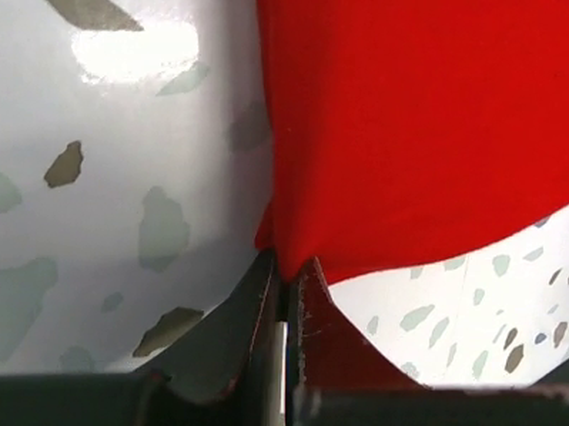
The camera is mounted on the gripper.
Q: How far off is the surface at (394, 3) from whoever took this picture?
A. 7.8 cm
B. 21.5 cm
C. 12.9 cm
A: C
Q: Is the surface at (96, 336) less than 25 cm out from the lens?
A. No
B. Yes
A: B
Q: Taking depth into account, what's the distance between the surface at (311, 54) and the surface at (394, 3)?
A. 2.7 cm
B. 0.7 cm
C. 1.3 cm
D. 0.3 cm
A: A
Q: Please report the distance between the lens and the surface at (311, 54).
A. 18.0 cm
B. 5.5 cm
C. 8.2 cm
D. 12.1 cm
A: D
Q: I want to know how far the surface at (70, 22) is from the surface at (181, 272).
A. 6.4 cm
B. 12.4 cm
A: A
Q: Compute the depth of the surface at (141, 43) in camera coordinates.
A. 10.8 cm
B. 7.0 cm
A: A
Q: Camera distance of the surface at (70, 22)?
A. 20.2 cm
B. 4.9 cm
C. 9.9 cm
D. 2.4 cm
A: C
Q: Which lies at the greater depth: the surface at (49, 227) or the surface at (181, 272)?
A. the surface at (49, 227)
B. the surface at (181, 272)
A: B
